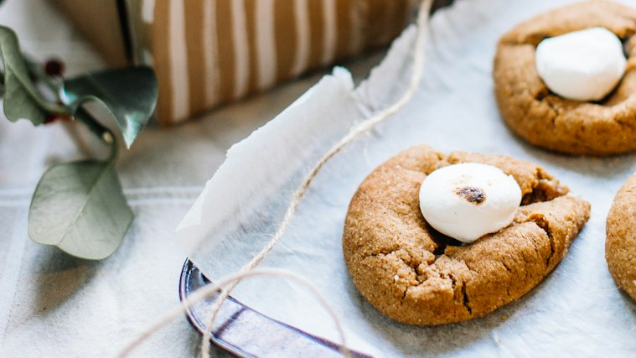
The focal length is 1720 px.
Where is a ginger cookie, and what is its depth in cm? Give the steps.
Pixel: (436, 258)
Opposite edges: (343, 253), (589, 213)
Apparent span = √((589 − 343)² + (253 − 213)²) = 249 px
True span ≈ 7.5 cm
Distance = focal length × true span ÷ apparent span = 1720 × 7.5 ÷ 249 = 51.8 cm
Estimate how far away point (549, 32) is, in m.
0.59
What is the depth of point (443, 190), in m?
0.53
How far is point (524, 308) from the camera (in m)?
0.52
